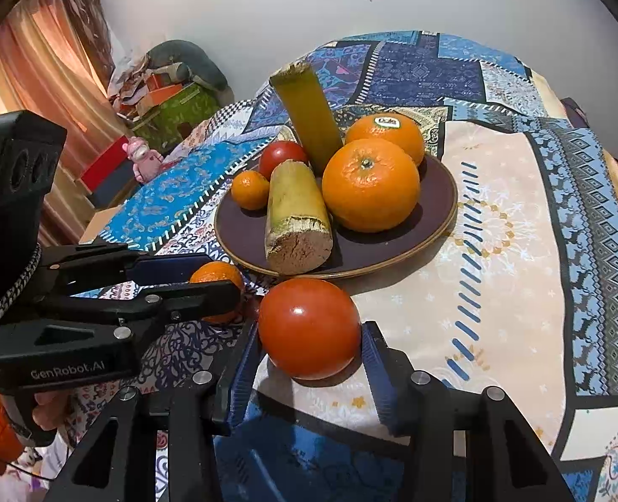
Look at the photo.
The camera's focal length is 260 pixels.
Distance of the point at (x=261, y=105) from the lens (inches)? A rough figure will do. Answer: Around 18 inches.
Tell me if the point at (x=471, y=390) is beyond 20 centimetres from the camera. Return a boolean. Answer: False
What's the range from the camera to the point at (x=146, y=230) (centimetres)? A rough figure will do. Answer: Around 26 centimetres.
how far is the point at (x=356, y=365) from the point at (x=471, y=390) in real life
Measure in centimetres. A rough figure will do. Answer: Around 6 centimetres.
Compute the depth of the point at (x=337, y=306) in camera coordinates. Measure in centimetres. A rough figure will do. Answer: Around 11 centimetres.
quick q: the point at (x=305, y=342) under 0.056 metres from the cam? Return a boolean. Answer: False
